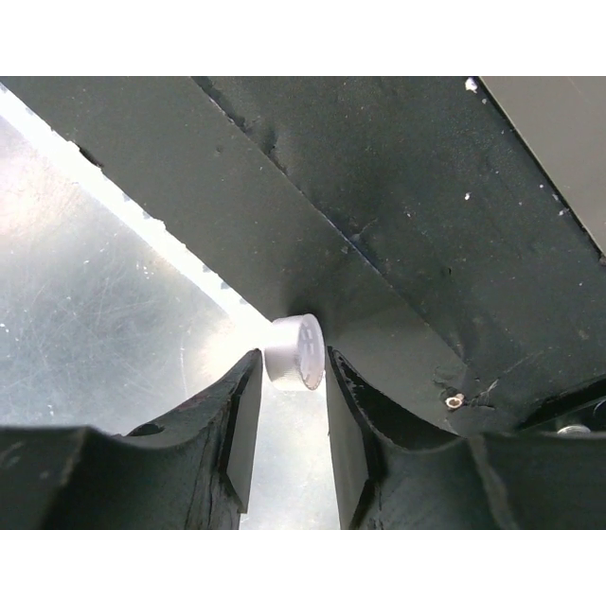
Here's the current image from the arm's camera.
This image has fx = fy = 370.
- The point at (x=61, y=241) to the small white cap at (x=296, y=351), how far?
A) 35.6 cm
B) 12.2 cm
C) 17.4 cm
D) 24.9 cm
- B
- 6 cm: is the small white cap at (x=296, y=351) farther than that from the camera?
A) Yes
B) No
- A
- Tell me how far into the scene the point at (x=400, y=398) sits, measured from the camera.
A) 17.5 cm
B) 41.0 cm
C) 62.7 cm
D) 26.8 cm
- A
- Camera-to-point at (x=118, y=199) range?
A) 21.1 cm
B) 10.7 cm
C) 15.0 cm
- C
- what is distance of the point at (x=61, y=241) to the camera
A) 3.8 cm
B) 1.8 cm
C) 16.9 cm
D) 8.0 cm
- C
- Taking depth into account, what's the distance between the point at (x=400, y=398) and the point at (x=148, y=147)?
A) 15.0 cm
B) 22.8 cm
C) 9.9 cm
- A
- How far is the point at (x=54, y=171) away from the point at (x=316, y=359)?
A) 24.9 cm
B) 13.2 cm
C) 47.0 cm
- B
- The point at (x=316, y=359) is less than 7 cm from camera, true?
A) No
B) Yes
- A
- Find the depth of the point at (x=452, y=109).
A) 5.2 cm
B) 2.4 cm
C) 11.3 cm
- C
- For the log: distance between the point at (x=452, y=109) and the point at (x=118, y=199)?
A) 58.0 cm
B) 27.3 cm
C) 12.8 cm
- C
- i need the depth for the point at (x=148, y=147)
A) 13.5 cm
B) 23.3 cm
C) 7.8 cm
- A
